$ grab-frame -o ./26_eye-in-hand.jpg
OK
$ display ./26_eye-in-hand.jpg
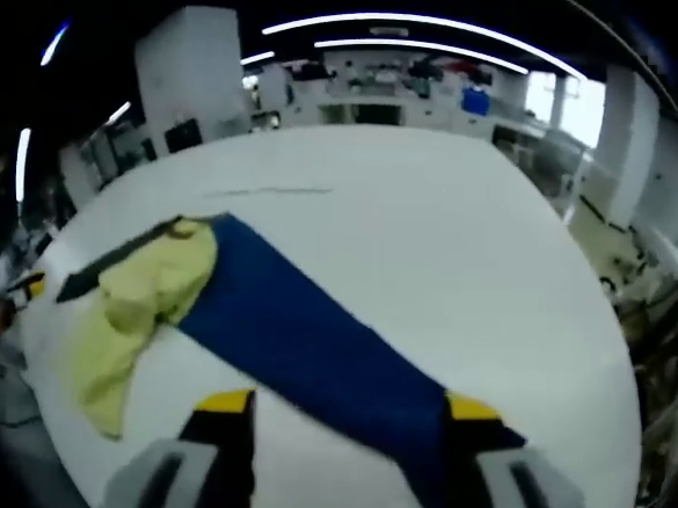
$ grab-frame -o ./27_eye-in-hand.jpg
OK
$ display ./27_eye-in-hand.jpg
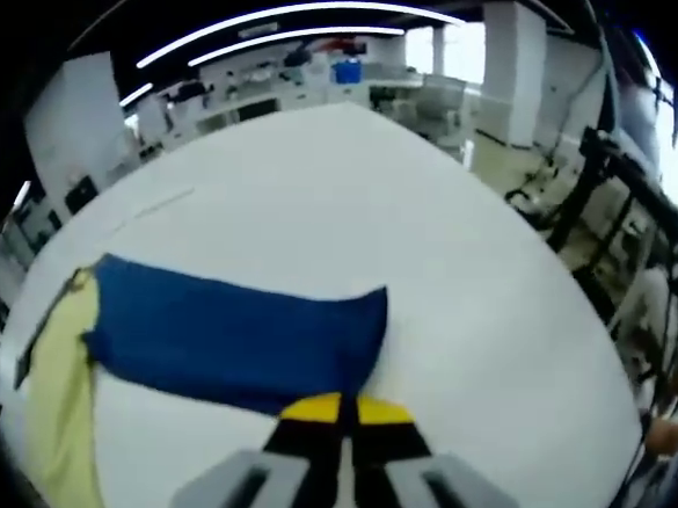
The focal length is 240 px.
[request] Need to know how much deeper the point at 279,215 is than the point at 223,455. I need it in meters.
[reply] 0.15 meters
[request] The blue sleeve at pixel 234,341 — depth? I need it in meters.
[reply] 0.14 meters
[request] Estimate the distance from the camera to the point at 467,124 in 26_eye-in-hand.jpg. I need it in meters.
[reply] 1.73 meters
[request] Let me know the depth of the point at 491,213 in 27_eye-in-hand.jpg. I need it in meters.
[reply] 0.21 meters
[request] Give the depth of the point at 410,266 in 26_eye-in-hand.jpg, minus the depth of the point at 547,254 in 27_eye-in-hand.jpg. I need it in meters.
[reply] 0.08 meters
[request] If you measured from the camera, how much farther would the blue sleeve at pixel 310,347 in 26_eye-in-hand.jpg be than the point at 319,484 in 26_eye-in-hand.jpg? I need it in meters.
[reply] 0.08 meters
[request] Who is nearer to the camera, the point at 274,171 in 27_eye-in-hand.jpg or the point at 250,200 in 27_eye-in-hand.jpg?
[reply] the point at 250,200 in 27_eye-in-hand.jpg
